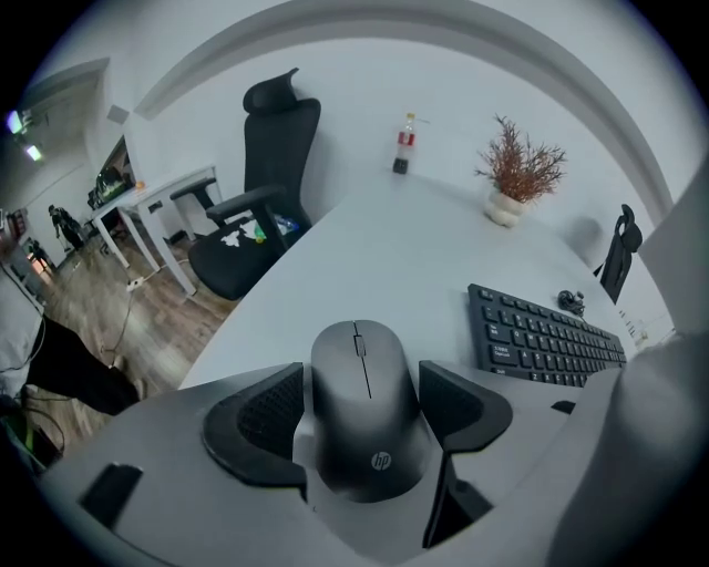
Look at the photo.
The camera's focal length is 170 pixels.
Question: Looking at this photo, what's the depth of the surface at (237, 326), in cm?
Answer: About 12.0 cm.

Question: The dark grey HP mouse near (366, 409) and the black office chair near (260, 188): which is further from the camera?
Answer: I think the black office chair.

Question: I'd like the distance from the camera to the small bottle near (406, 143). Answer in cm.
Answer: 52.3 cm or so.

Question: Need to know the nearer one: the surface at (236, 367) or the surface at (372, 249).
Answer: That's the surface at (236, 367).

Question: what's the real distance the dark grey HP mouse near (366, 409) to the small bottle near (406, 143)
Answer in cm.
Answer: Best guess: 76.9 cm.

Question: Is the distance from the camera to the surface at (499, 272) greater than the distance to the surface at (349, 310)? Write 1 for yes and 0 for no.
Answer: 1

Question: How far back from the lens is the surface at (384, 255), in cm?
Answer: The depth is 20.3 cm.

